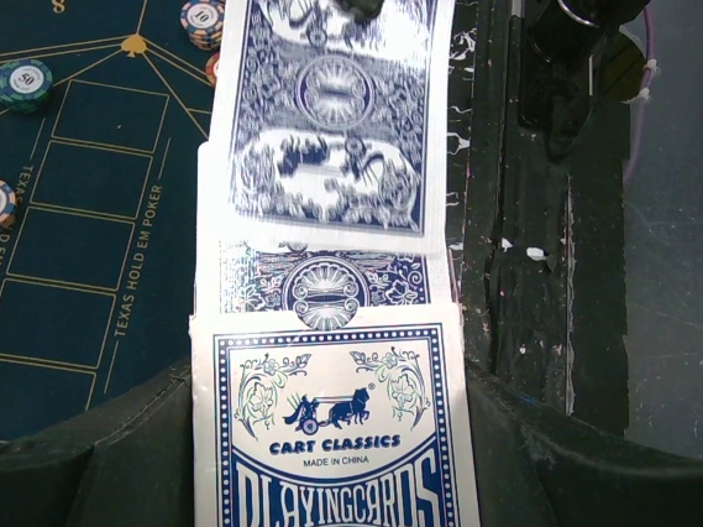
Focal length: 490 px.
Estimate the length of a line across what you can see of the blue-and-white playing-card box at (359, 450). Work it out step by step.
Physical size ≈ 4.2 cm
Edge pixels: (195, 454), (471, 448)
Size in the image = √((471 − 195)² + (454 − 448)²) = 276 px
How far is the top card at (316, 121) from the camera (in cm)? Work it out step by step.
Physical size ≈ 6.2 cm
Edge pixels: (214, 118), (445, 127)
Size in the image = √((445 − 214)² + (127 − 118)²) = 231 px
Depth = focal length × physical size ÷ size in the image = 490 × 6.2 ÷ 231 = 13.2 cm
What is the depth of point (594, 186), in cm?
46.3
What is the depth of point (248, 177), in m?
0.12
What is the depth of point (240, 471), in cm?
8.7
